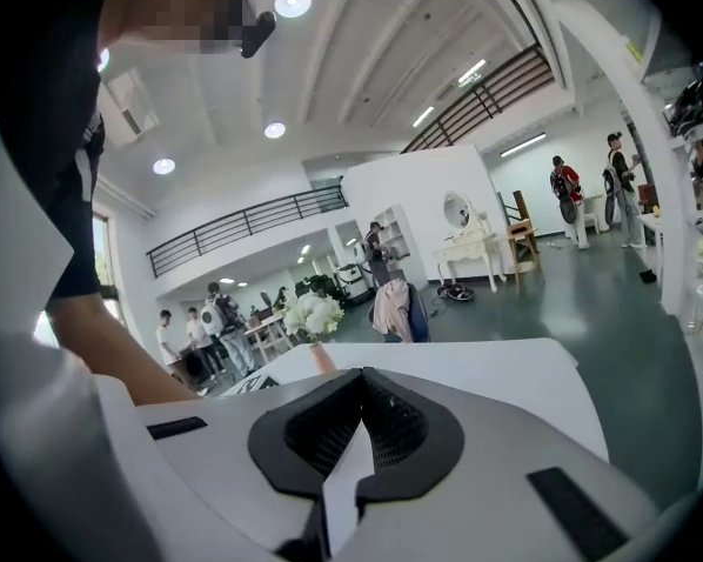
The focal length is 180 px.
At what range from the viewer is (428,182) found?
2738mm

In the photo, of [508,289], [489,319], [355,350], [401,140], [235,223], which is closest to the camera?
[355,350]

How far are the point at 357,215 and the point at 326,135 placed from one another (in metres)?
3.375

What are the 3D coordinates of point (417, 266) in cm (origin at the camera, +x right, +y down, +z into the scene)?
(140.8, -31.5, 360.8)

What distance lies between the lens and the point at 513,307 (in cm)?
152.0

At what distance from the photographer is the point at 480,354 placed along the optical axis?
0.381m

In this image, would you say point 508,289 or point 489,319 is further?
point 508,289

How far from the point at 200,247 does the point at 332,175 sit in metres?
4.881

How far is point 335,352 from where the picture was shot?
0.741m

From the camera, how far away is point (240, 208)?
4.347 meters

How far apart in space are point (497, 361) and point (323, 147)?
22.844 feet

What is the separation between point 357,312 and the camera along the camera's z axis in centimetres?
387.7

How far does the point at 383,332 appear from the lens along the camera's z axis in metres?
1.189

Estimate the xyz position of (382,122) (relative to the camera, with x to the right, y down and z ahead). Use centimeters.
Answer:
(118.5, -642.1, 573.1)

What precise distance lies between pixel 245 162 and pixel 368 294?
17.712 feet

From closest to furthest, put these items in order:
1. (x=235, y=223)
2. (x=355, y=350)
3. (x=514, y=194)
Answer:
1. (x=355, y=350)
2. (x=514, y=194)
3. (x=235, y=223)

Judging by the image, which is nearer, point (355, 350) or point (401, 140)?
point (355, 350)

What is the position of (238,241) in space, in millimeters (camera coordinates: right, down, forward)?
(-3036, -1052, 4276)

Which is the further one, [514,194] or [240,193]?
[240,193]

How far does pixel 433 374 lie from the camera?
398 mm

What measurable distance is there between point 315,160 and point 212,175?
10.852 feet

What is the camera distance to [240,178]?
14.275ft

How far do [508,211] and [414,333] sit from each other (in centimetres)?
439.9
